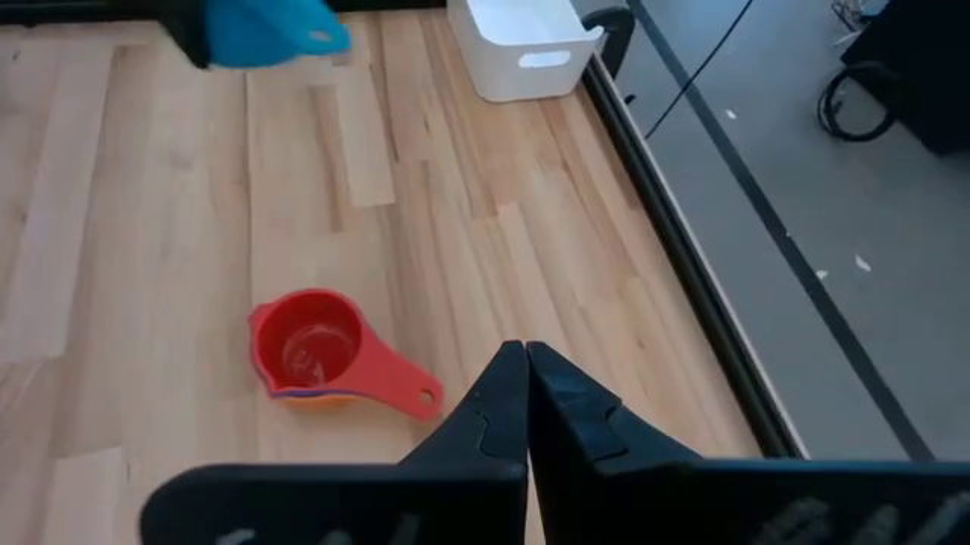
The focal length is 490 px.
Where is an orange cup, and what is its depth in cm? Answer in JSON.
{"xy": [297, 394], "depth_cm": 32.5}
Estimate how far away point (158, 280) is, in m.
0.413
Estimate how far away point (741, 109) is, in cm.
193.7
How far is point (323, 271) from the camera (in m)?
0.435
